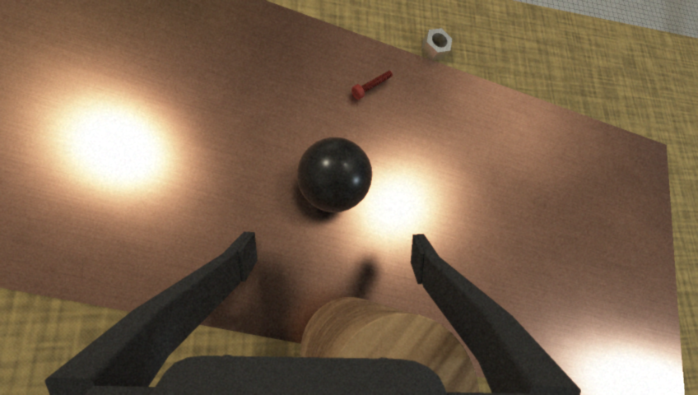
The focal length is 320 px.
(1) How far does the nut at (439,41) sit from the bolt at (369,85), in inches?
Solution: 3.0 in
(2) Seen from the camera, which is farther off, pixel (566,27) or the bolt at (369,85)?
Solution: pixel (566,27)
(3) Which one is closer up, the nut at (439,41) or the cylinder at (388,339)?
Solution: the cylinder
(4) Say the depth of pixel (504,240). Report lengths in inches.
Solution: 8.8 in
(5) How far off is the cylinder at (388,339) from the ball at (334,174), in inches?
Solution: 3.3 in
